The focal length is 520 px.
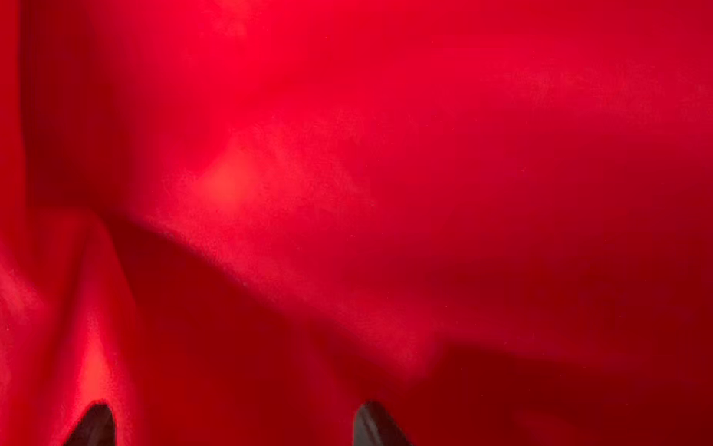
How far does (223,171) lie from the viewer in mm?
130

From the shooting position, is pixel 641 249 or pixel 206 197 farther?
pixel 206 197

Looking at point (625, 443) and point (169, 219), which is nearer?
point (625, 443)

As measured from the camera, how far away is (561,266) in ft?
0.371

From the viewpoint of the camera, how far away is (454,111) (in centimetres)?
11.6

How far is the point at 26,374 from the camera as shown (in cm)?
12.0

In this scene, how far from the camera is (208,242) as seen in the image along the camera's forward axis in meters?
0.134

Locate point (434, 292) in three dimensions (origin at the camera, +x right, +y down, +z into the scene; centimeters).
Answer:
(1.5, 1.3, 12.0)

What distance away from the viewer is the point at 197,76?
132 mm

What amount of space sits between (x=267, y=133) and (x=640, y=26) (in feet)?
0.248

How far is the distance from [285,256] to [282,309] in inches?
0.48

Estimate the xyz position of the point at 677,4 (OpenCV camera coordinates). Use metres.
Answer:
(0.055, -0.037, 0.104)

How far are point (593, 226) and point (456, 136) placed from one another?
0.094 feet

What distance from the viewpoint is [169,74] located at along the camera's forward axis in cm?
13.4

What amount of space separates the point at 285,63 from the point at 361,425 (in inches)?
2.99

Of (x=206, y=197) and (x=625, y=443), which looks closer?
(x=625, y=443)

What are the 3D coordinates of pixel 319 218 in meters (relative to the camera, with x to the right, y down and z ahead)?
(-0.010, -0.001, 0.124)

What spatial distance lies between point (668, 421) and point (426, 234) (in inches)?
1.87

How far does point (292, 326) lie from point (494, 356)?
4.3cm

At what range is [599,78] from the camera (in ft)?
0.353

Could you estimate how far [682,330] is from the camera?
108 mm
